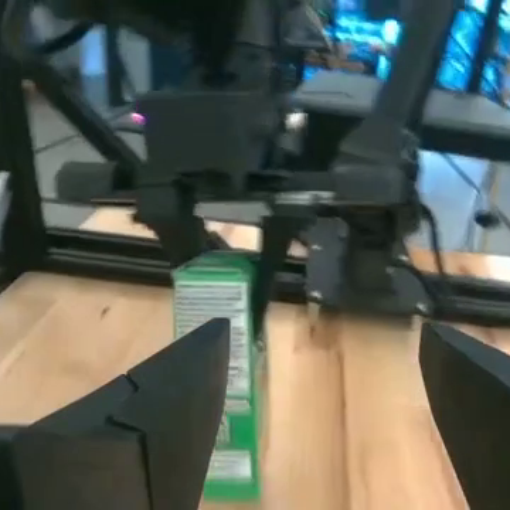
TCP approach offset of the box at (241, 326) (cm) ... 11.2
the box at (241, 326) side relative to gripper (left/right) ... left
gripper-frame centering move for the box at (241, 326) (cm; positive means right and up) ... [-3.6, -6.0]
